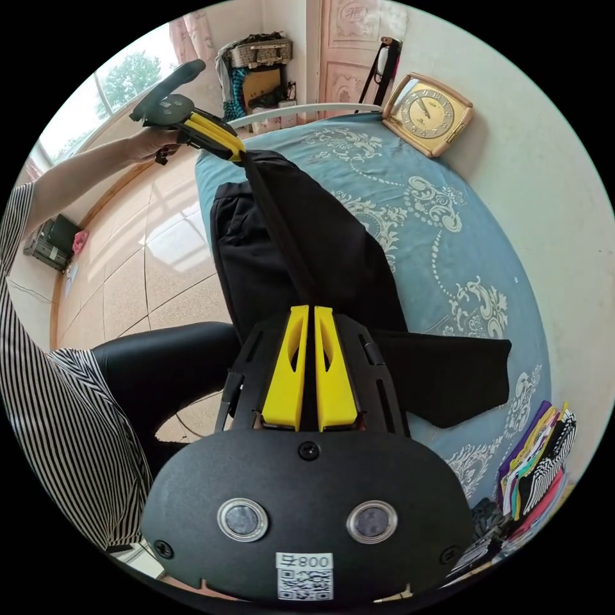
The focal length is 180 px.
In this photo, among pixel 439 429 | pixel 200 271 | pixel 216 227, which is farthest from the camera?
pixel 200 271

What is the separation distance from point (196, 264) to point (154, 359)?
2.750 ft

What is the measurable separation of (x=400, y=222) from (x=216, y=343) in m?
0.475

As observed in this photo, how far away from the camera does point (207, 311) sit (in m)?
0.816

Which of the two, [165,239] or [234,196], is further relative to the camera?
[165,239]

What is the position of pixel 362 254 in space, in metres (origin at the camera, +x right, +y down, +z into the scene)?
(0.095, -0.102, 0.295)

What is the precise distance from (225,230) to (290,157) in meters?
0.317

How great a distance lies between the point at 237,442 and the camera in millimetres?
45

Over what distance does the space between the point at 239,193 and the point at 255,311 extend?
287 mm

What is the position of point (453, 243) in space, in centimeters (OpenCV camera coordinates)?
(37.3, -18.0, 35.0)

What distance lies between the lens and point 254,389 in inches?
2.66

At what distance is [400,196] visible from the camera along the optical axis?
38.2 centimetres

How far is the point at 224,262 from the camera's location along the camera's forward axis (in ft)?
1.045

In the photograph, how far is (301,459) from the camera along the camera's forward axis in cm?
4.2

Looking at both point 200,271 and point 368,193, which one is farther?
point 200,271

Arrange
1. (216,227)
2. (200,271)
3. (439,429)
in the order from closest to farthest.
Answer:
1. (439,429)
2. (216,227)
3. (200,271)

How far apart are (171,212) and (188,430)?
1510mm

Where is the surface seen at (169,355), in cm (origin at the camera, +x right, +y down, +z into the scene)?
(-23.3, 7.0, 24.3)

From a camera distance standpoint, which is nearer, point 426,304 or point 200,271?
point 426,304

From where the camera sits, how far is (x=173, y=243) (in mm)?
935

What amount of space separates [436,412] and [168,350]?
48.3cm

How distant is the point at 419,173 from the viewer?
40.8cm

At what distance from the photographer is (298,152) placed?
16.42 inches
